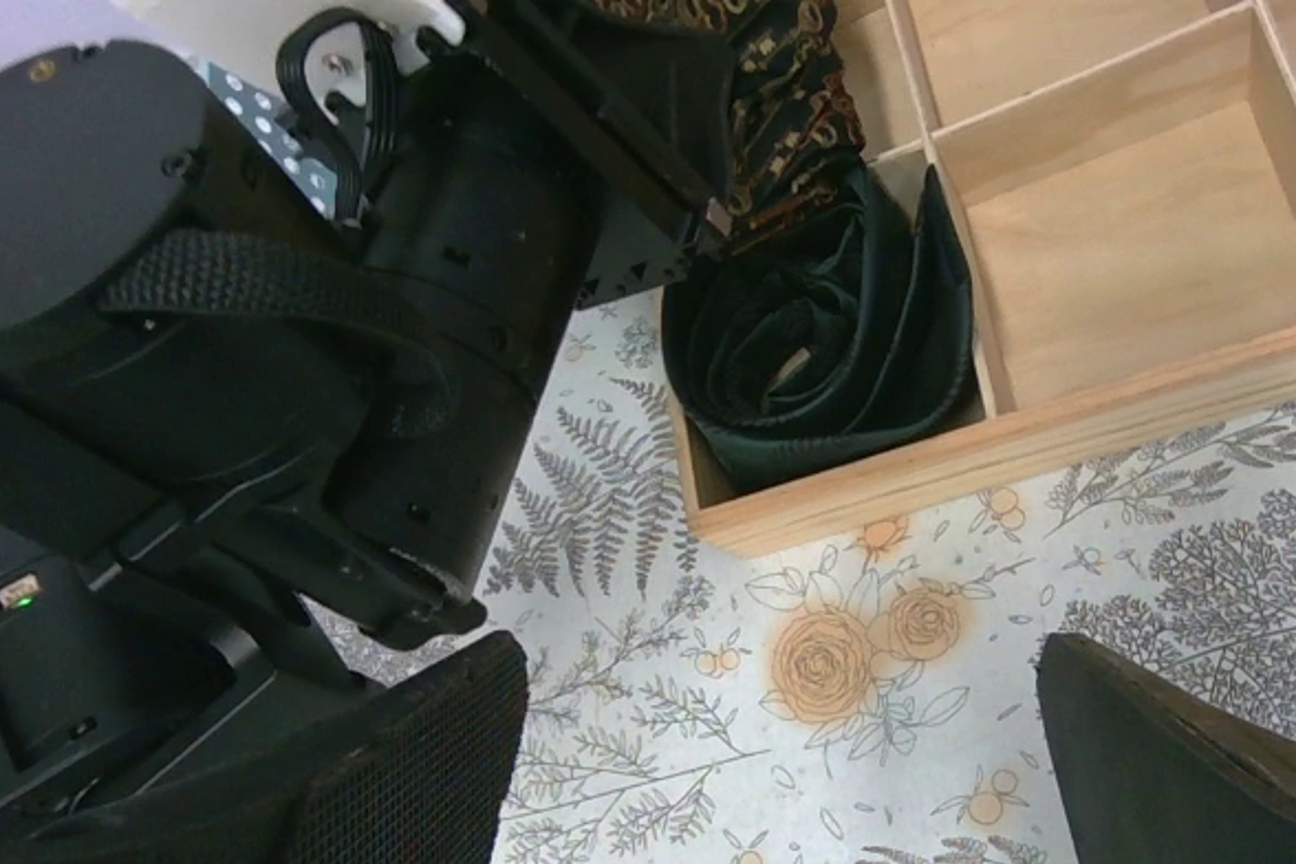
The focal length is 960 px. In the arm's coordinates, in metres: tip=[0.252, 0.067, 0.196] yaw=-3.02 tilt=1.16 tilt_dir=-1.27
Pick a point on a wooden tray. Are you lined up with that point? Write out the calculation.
Wooden tray: pixel (1290, 192)
Spot straight below the gripper: (1013, 723)
Gap right in the image: about 0.105 m
Gap up in the image: about 0.170 m
Image right, in the arm's axes = (cos(yaw), sin(yaw)) = (cos(-3.02), sin(-3.02)) = (-0.993, -0.121)
Image up, in the arm's axes = (-sin(yaw), cos(yaw)) = (0.121, -0.993)
Move = gap right * image right + gap up * image up = 0.105 * (-0.993, -0.121) + 0.170 * (0.121, -0.993) = (-0.084, -0.182) m
New position = tip + move = (0.252, 0.067) + (-0.084, -0.182) = (0.168, -0.115) m
Distance to move = sqrt((-0.084)^2 + (-0.182)^2) = 0.200 m
Lined up (within 0.02 m)? 0.200 >= 0.02, so no
